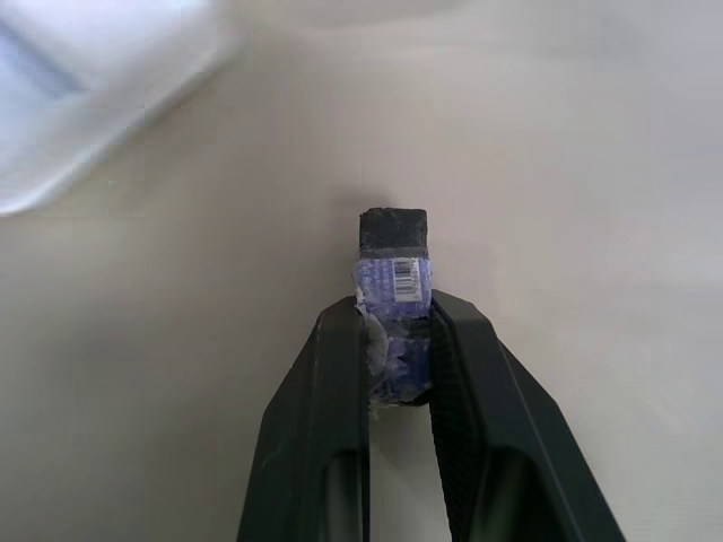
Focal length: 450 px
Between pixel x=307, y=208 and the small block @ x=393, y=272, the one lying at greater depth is pixel x=307, y=208.
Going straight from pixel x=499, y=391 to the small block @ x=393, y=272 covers 3.3 centimetres.
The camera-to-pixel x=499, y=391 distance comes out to 6.4 centimetres.
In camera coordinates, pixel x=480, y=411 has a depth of 6.1 centimetres.
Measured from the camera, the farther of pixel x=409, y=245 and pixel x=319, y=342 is pixel x=409, y=245.
